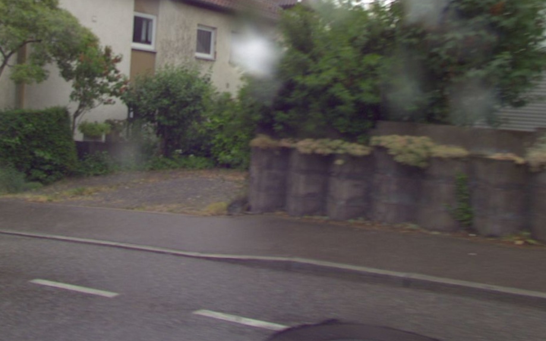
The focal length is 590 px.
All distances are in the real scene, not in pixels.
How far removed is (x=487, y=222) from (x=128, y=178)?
27.8 ft

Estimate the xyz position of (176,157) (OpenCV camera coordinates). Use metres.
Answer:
(-2.51, -0.32, 15.26)

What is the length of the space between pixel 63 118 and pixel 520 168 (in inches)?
362

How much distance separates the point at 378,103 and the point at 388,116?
23cm

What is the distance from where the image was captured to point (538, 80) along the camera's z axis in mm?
7436

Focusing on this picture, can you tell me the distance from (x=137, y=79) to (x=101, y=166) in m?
3.37

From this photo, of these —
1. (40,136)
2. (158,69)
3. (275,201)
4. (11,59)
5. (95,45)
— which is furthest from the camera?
(158,69)

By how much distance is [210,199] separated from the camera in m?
10.5

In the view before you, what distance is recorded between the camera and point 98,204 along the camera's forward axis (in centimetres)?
984

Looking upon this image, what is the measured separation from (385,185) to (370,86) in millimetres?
1368

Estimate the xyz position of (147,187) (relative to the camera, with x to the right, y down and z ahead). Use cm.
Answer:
(-253, 34, 1176)

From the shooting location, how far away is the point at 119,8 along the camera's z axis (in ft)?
55.8

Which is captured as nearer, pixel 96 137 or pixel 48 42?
pixel 96 137

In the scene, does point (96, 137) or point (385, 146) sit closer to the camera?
point (385, 146)

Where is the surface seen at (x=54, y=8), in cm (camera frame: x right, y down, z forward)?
(-532, -384, 1368)

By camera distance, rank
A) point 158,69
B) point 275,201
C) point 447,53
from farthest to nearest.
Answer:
point 158,69
point 275,201
point 447,53

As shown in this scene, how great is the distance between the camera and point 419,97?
24.6ft

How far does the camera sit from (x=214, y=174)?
14.2 metres

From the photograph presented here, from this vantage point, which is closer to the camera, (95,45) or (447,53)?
(447,53)

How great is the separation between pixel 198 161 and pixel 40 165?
176 inches

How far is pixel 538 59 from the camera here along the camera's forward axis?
741 centimetres

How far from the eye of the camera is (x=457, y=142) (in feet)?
23.9

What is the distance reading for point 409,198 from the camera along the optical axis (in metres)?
7.29
